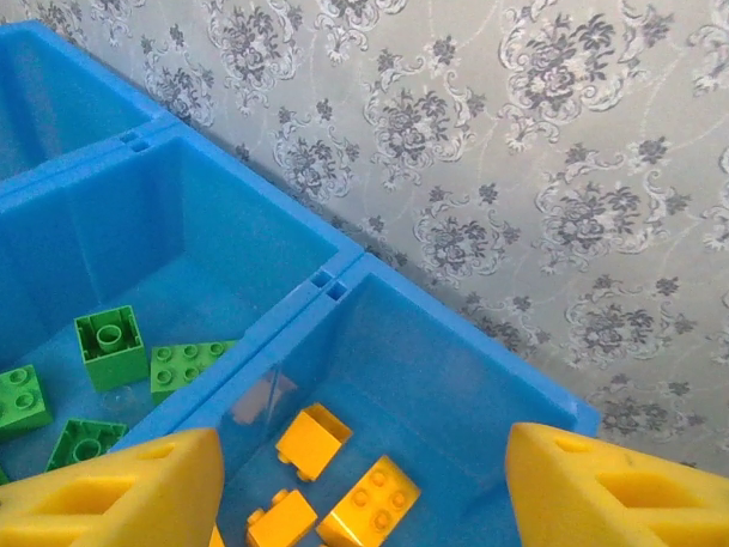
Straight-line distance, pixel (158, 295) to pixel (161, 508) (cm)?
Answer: About 30.0 cm.
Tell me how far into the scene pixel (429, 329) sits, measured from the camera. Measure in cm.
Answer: About 26.0 cm.
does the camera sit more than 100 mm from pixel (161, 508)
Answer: Nope.
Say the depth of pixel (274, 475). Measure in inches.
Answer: About 11.1 in.
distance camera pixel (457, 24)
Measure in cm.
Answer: About 23.3 cm.
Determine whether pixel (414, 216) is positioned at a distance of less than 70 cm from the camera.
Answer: Yep.
